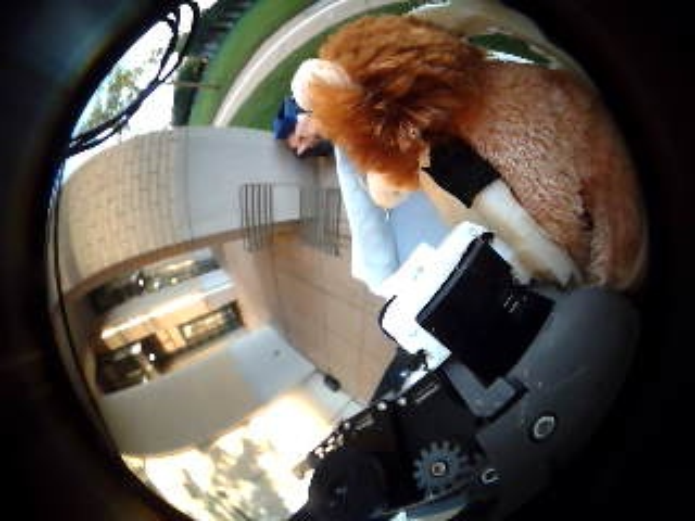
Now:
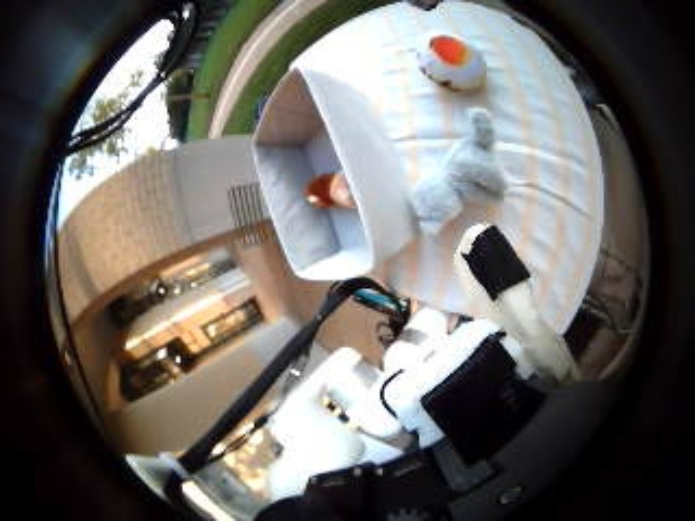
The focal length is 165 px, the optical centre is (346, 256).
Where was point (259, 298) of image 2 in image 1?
[241, 303]
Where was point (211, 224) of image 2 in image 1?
[215, 220]
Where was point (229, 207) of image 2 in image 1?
[237, 204]
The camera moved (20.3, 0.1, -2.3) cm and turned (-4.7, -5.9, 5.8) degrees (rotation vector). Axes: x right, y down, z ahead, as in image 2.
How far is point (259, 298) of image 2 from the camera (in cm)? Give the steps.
Match in image 1: (241, 303)
Lens distortion: too large to triangulate
Estimated depth ≈ 475.4 cm
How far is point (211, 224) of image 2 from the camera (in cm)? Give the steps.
Match in image 1: (215, 220)
Lens distortion: too large to triangulate
Estimated depth ≈ 103.3 cm
